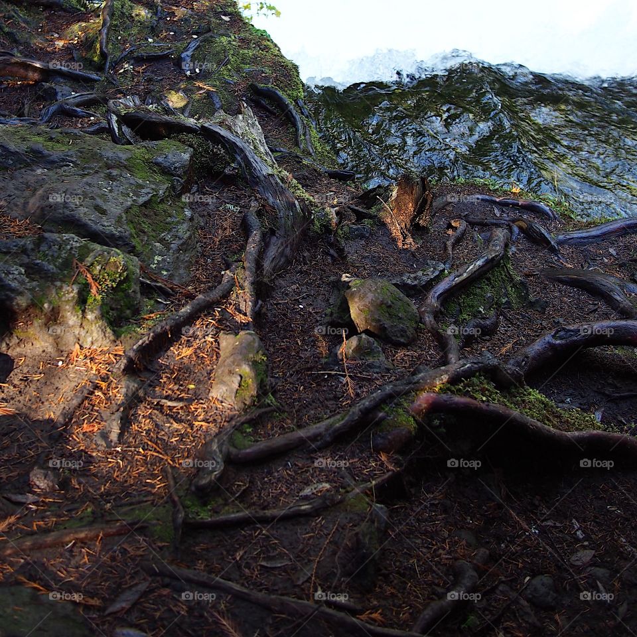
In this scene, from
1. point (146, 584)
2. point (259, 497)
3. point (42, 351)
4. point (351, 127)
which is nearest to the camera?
point (146, 584)

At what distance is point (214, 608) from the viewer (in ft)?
9.72

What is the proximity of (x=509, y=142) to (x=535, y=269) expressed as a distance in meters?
5.22

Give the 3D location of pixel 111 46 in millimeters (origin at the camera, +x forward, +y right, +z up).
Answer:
(11711, -4971, 6550)

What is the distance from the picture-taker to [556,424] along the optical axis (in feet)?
15.6

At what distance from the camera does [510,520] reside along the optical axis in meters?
4.23

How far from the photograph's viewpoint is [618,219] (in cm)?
952

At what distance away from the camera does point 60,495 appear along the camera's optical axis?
11.4 ft

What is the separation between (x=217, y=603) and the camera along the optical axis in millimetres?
2988

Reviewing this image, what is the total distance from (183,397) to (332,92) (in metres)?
11.8

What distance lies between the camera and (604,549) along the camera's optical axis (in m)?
4.13

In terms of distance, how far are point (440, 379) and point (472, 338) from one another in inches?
63.0

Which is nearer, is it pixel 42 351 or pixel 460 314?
pixel 42 351

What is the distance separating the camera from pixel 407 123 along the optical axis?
1220cm

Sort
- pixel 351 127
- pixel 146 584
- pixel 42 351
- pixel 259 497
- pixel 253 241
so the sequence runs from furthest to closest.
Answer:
pixel 351 127, pixel 253 241, pixel 42 351, pixel 259 497, pixel 146 584

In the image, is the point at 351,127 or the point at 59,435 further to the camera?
the point at 351,127

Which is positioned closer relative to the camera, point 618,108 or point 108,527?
point 108,527

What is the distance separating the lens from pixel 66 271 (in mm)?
4453

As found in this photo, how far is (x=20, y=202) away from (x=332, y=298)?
11.6ft

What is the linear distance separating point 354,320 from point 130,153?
3.79 meters

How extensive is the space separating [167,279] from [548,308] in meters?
5.20

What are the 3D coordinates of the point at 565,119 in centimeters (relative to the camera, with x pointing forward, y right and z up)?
(1282, 651, 525)

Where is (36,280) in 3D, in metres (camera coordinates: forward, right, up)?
(4.39, -2.54, 0.34)
